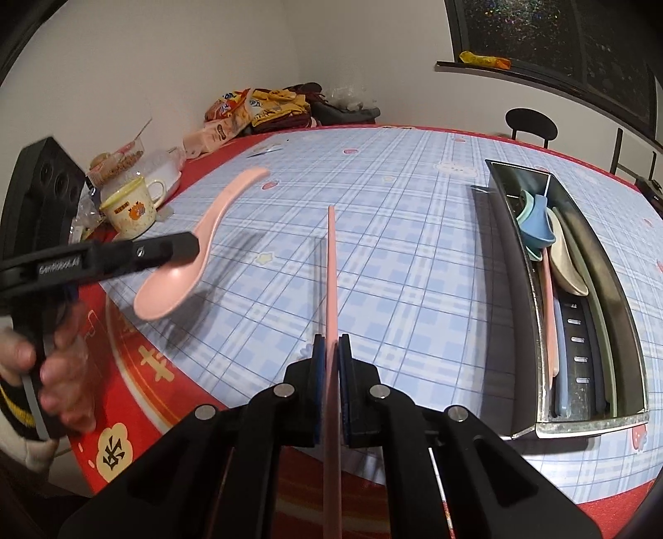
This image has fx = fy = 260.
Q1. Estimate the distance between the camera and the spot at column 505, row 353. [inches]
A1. 5.0 inches

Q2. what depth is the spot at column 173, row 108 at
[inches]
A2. 24.2 inches

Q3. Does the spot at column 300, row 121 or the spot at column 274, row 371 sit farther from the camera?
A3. the spot at column 300, row 121

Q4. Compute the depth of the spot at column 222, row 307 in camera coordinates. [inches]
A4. 7.8 inches

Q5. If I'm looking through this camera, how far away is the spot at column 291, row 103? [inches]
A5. 35.1 inches

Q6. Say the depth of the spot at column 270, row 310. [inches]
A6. 7.4 inches

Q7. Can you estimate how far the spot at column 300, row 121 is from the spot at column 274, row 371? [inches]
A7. 36.0 inches

